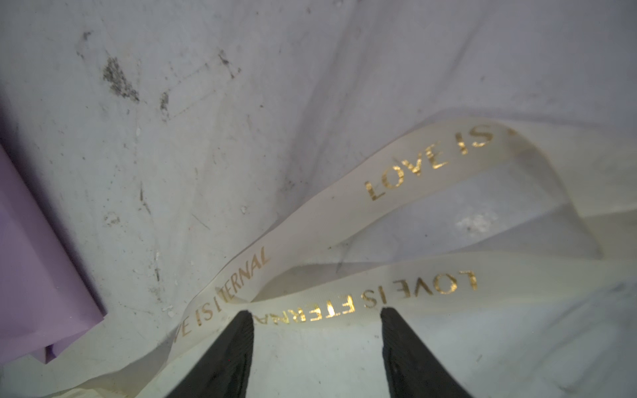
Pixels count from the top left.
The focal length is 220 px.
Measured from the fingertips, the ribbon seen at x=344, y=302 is 26 millimetres away.
